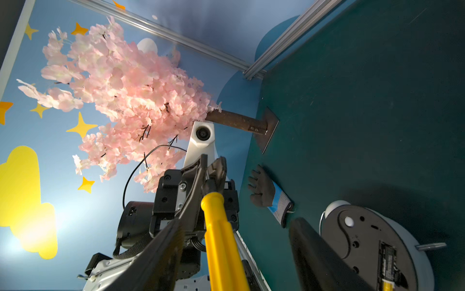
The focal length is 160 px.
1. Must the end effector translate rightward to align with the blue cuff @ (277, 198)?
yes
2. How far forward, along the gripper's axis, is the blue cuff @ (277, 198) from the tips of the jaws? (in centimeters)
around 29.0 centimeters
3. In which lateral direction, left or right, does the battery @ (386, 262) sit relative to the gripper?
right
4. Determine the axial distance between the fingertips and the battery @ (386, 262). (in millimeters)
around 50 millimeters
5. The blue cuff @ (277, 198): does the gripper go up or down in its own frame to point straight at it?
down
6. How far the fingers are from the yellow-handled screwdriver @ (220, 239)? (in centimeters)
around 0.8 centimeters
